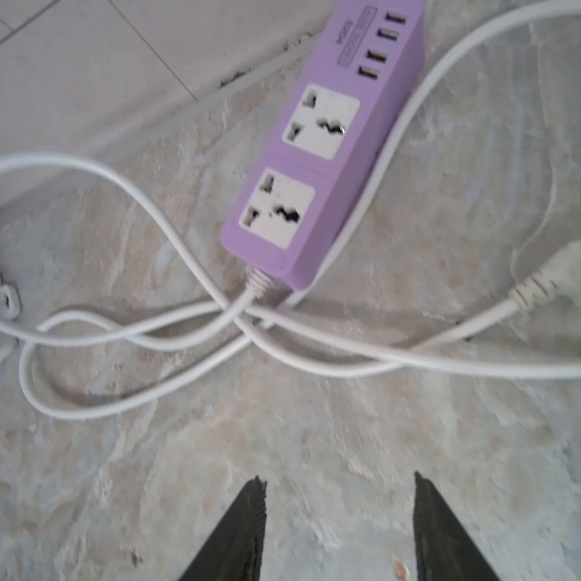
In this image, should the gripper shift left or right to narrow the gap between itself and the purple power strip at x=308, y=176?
Left
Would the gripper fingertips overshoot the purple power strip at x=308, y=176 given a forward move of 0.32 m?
Yes
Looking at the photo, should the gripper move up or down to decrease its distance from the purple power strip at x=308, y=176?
Up
